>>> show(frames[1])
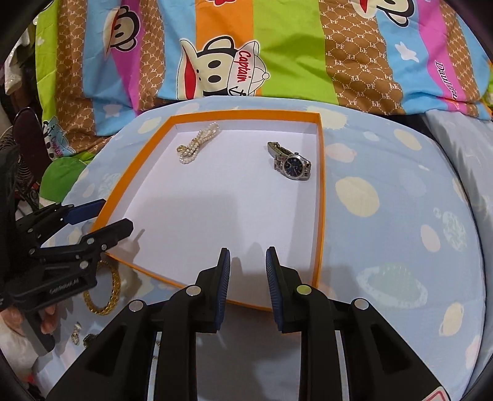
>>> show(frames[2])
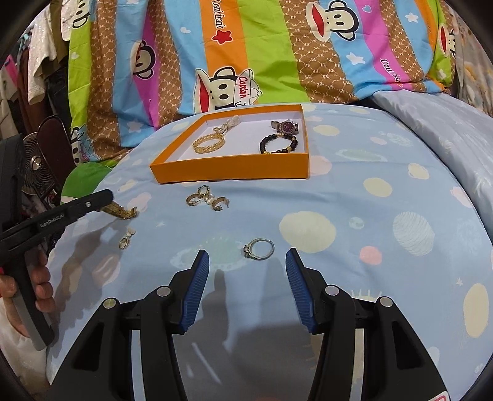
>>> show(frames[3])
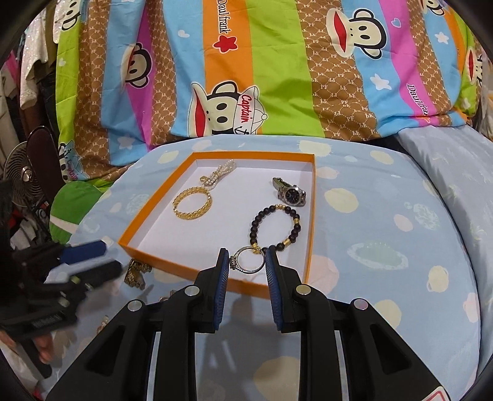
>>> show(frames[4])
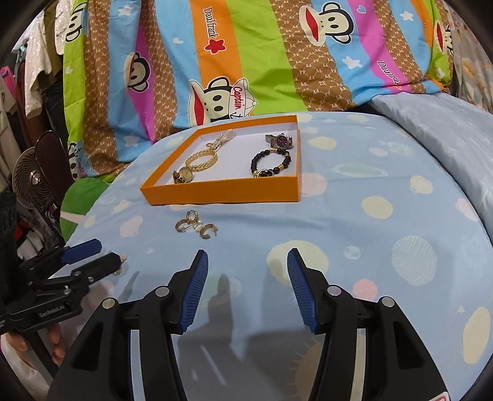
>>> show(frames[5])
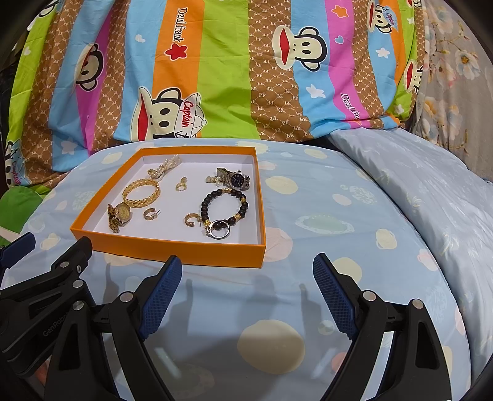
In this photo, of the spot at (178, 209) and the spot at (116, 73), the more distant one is the spot at (116, 73).
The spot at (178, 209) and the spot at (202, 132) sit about 30.8cm from each other.
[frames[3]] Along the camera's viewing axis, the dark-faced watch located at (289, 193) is 23.1cm out.
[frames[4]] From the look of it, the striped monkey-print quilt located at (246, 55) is 45.5cm from the camera.
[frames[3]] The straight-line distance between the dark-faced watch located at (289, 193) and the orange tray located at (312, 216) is 4.9cm.
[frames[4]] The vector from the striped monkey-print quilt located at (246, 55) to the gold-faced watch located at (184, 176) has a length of 47.2cm.
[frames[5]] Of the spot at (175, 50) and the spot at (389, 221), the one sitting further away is the spot at (175, 50).
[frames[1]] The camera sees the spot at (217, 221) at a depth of 16.7cm.
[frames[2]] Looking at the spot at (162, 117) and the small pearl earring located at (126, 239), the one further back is the spot at (162, 117).
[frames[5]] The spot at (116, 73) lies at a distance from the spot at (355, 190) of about 73.4cm.
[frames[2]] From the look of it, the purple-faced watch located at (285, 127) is 28.9cm from the camera.
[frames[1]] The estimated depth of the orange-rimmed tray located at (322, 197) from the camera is 14.4cm.
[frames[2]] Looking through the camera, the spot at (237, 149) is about 28.5cm away.
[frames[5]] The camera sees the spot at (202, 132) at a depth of 45.6cm.
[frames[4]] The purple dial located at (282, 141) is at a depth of 27.9cm.
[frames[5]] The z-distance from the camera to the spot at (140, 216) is 20.6cm.
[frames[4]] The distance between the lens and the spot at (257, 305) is 12.6cm.
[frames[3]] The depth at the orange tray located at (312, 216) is 19.4cm.
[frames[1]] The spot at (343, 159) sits 18.9cm from the camera.
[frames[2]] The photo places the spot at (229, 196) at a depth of 20.8cm.
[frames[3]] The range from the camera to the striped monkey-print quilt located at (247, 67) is 40.6cm.
